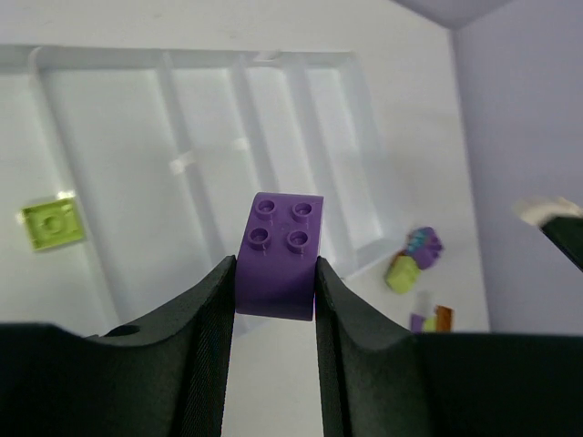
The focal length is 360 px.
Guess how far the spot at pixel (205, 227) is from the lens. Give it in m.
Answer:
0.347 m
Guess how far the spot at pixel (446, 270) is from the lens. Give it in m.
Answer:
0.623 m
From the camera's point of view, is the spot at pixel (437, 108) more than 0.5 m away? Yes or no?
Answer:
yes
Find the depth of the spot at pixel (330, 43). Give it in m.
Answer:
0.491 m
